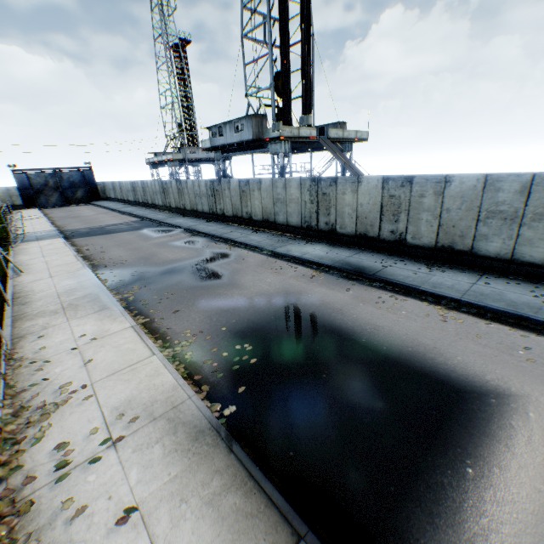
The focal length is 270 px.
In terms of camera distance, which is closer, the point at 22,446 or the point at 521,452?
the point at 521,452

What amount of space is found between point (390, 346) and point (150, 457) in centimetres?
551

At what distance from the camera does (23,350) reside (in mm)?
7121

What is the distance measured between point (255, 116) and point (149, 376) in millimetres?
22161

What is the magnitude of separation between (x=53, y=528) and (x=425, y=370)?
21.8ft

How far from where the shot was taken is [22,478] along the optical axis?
404 centimetres

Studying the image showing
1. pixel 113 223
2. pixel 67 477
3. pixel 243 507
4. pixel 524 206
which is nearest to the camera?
pixel 243 507

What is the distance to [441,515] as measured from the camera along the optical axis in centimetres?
348

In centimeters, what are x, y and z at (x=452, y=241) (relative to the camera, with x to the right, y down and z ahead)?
(706, -118, 1062)

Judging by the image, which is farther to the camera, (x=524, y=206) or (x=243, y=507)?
(x=524, y=206)

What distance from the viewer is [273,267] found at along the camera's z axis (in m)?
12.4

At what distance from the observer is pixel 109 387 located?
5691mm

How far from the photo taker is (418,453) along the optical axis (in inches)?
167

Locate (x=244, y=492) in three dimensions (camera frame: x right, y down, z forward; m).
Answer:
(-0.37, 2.99, 3.69)

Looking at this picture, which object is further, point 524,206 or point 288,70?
point 288,70

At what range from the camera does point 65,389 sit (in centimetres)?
560

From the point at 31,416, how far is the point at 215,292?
19.6 ft

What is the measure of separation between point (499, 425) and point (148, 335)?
26.5 ft

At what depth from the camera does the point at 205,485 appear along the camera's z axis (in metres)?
3.80

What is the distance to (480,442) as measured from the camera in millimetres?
4332

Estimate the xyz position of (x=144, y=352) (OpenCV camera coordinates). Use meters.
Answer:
(-3.17, 1.99, 6.74)

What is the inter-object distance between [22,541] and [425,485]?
518 centimetres

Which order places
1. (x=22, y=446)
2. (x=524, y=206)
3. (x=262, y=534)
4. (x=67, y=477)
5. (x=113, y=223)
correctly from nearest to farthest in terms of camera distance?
(x=262, y=534)
(x=67, y=477)
(x=22, y=446)
(x=524, y=206)
(x=113, y=223)
